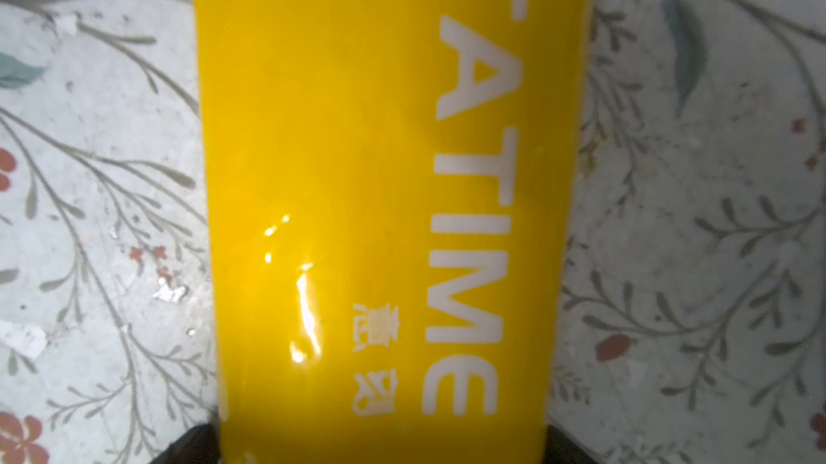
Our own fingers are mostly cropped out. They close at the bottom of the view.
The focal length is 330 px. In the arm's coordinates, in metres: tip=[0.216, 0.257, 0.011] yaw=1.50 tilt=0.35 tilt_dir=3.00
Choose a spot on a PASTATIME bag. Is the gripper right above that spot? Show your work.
PASTATIME bag: at (330, 177)
Spot straight below the gripper: (372, 444)
Gap right in the picture ≈ -0.008 m
Gap up in the picture ≈ 0.069 m
Picture right, in the arm's axes = (cos(yaw), sin(yaw)) = (cos(1.50), sin(1.50)) = (0.071, 0.997)
Picture up, in the arm's axes = (-sin(yaw), cos(yaw)) = (-0.997, 0.071)
Move = gap right × picture right + gap up × picture up = -0.008 × (0.071, 0.997) + 0.069 × (-0.997, 0.071) = (-0.069, -0.003) m
Goal = tip + move = (0.216, 0.257) + (-0.069, -0.003) = (0.147, 0.254) m
Distance to move = √((-0.069)² + (-0.003)²) = 0.069 m
Lined up (within 0.02 m)? 0.069 ≥ 0.02, so no
